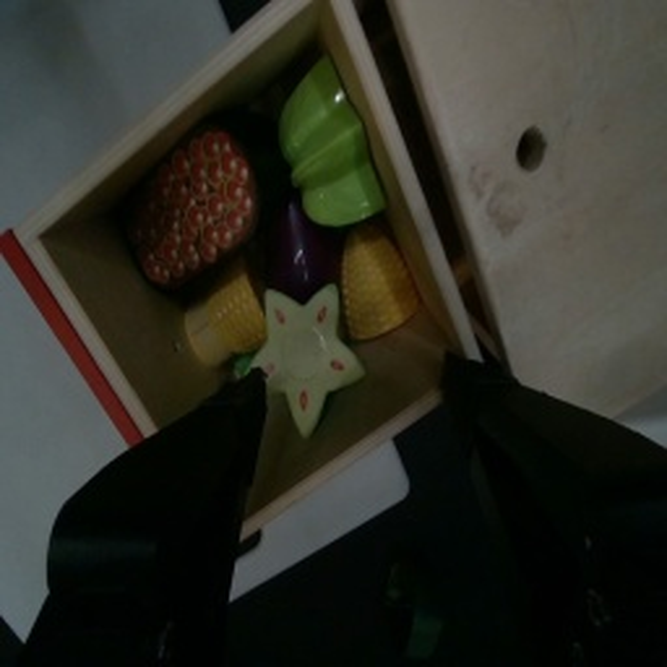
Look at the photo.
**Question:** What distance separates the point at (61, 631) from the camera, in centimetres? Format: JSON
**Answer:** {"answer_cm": 6.6}

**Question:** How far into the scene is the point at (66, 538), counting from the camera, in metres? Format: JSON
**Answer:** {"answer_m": 0.070}

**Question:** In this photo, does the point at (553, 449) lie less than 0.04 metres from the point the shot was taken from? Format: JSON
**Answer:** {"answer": false}

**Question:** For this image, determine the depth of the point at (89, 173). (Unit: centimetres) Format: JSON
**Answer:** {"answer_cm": 12.7}

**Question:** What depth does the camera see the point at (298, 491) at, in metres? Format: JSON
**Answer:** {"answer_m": 0.154}

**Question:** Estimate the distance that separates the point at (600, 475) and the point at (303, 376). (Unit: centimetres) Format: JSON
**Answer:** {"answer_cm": 11.4}

